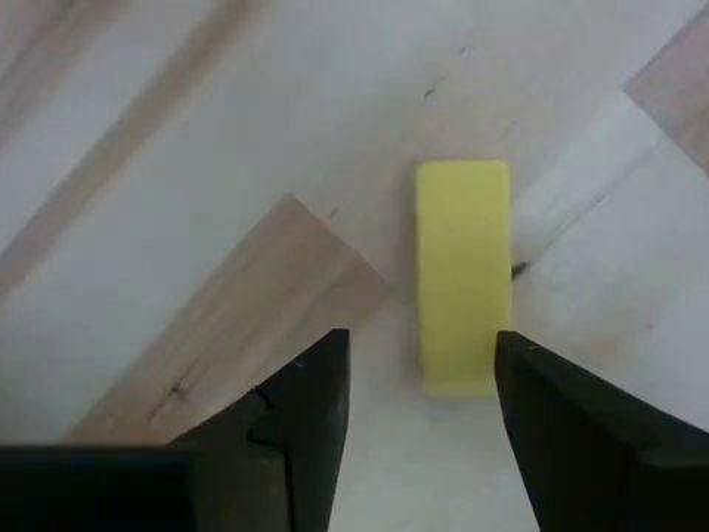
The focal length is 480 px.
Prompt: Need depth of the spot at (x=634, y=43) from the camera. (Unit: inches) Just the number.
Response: 4.3

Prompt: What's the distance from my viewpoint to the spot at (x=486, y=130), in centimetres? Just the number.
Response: 11.2

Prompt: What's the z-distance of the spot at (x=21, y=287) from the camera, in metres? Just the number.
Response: 0.125

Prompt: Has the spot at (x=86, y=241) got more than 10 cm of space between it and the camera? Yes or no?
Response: yes

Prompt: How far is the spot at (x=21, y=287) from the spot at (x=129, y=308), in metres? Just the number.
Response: 0.028

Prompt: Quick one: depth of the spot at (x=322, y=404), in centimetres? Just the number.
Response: 7.7

